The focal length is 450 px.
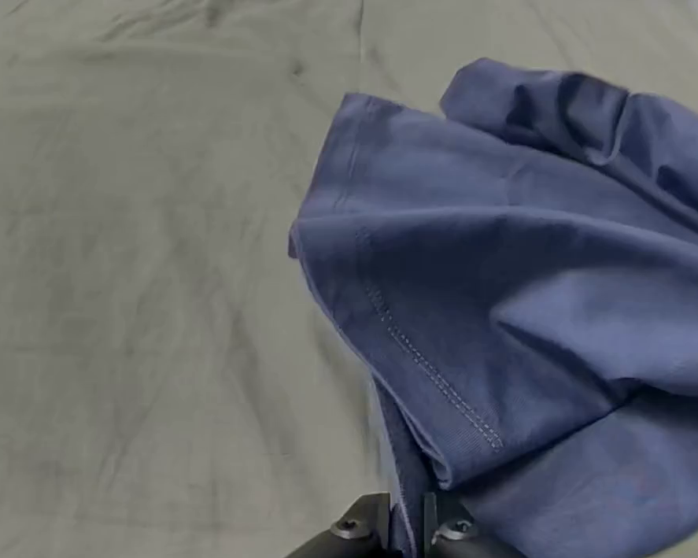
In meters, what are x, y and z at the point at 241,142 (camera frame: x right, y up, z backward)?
(-0.061, 0.076, -0.239)

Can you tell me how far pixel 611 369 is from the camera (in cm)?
12.7

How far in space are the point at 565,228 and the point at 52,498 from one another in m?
0.205

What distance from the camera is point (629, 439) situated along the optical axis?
5.00 inches

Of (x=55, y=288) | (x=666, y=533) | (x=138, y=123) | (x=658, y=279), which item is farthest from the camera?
(x=138, y=123)

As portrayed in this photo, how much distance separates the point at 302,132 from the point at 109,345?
0.149m

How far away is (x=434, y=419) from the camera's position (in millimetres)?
124

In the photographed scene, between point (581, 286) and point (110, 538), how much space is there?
182 millimetres

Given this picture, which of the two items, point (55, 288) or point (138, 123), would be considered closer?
point (55, 288)

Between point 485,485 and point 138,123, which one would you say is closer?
point 485,485

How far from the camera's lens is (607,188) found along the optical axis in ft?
0.634

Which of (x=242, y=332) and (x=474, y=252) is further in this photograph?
(x=242, y=332)

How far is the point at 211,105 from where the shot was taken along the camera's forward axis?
26.5 cm

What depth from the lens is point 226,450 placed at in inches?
5.48

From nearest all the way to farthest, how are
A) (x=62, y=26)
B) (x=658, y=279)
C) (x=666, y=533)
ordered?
(x=666, y=533) < (x=658, y=279) < (x=62, y=26)

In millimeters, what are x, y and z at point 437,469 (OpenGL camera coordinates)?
(25, -55, -120)

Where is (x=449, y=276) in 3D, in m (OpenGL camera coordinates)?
(0.033, 0.001, -0.145)

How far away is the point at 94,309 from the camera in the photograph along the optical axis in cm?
17.4

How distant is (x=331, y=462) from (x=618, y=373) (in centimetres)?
9.8

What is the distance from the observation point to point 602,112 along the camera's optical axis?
20.9 cm

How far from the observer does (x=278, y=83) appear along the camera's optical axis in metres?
0.280

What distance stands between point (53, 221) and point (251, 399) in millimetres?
156

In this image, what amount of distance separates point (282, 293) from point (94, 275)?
90 mm
